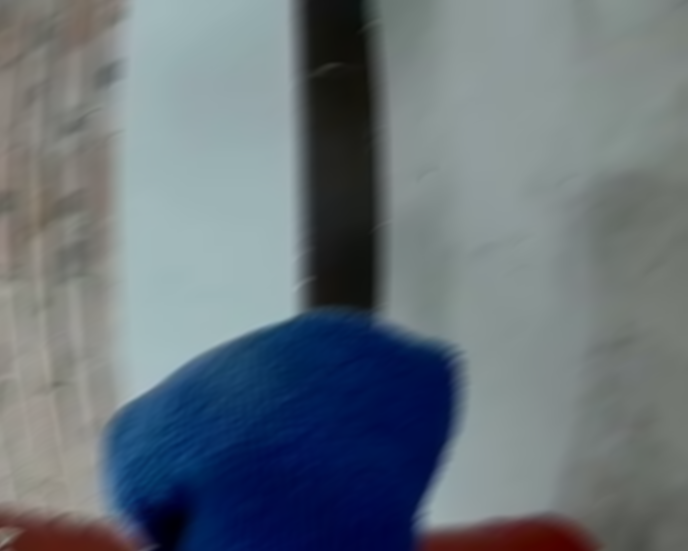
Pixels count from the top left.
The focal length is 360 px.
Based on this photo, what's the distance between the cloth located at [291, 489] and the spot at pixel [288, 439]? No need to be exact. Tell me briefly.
It comes to 9 millimeters.

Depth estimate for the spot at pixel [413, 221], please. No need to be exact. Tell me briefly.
It's roughly 344 millimeters from the lens.

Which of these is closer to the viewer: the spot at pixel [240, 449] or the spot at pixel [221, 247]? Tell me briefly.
The spot at pixel [240, 449], I think.

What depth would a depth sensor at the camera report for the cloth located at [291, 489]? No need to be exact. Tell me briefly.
I'd estimate 55 millimeters.

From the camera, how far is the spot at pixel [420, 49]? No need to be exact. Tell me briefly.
It's 307 millimeters away.

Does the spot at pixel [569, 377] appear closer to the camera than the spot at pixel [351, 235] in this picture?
Yes.

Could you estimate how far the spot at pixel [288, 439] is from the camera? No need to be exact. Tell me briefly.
The spot at pixel [288, 439] sits about 60 millimeters away.

